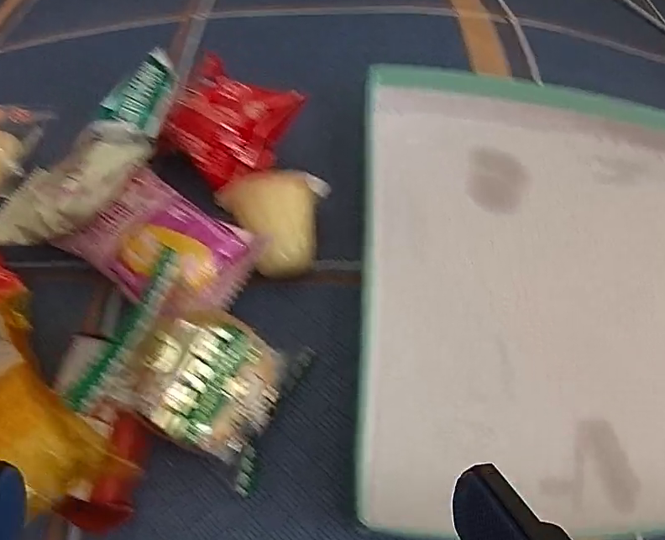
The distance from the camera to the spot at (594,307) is 0.217 m.
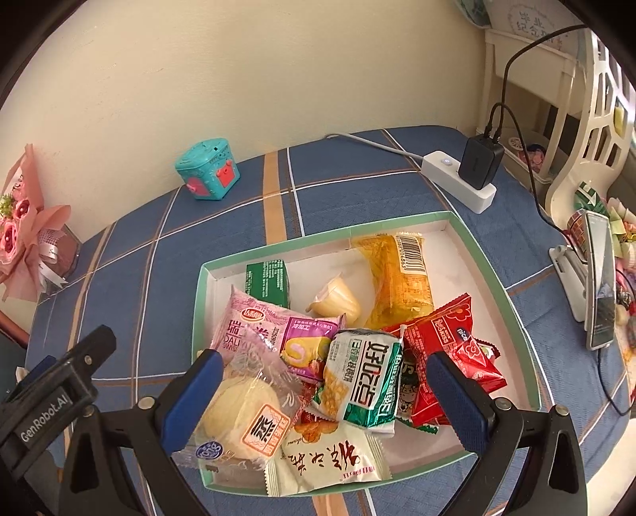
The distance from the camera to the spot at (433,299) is 0.220 m.
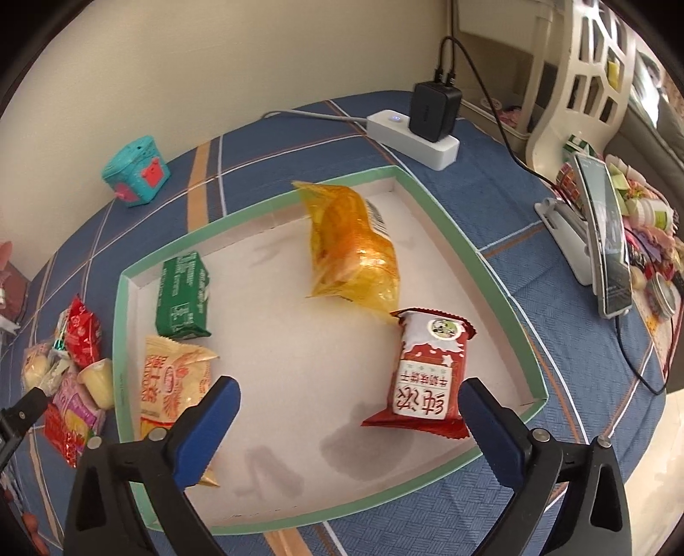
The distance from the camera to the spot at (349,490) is 0.132 m.
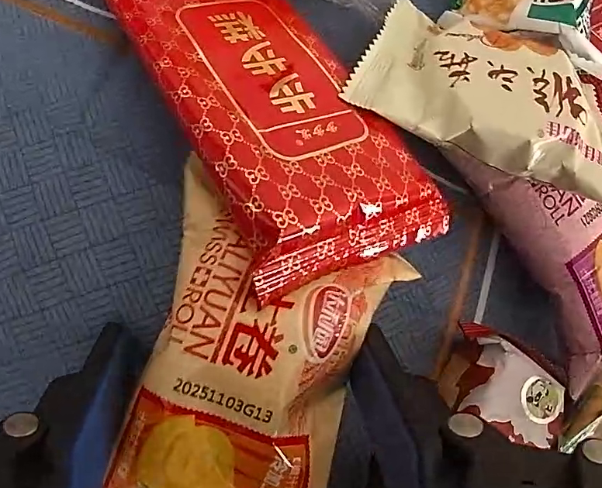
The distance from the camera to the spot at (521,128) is 0.117 m.
